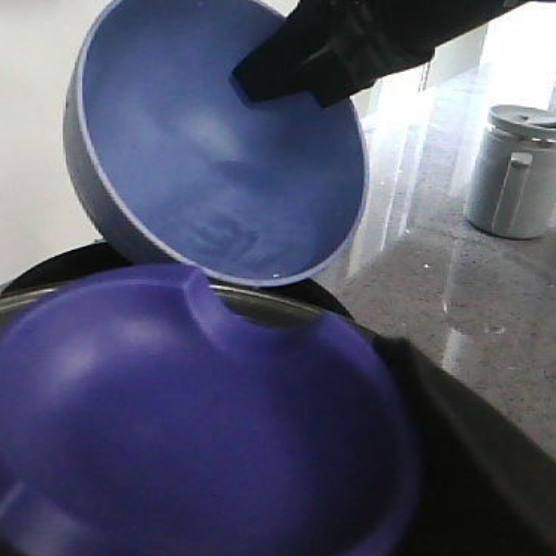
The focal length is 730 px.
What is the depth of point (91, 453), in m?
0.086
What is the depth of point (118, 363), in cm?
9.7
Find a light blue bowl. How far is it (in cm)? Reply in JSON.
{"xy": [209, 180], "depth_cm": 36.9}
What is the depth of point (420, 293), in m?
0.658
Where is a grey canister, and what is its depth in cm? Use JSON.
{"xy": [525, 147], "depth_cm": 74.5}
